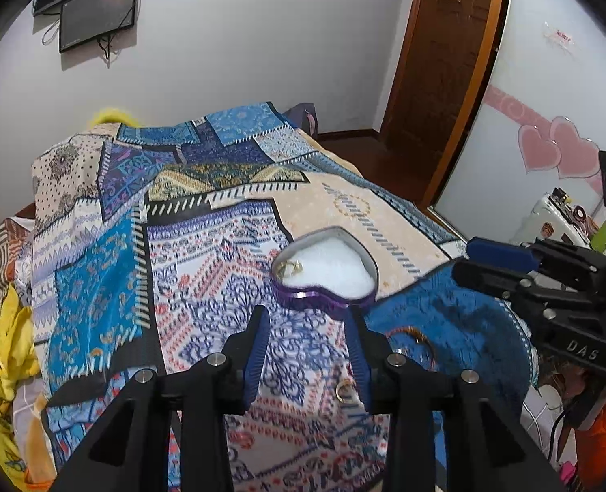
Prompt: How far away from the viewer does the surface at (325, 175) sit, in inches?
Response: 16.5

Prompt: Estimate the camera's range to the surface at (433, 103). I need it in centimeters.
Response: 144.6

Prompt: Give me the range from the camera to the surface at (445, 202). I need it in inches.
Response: 45.8

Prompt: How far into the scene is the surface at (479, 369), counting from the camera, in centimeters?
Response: 17.6

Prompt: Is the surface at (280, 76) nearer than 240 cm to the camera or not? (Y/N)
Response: Y

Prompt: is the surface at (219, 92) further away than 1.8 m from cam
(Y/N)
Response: N

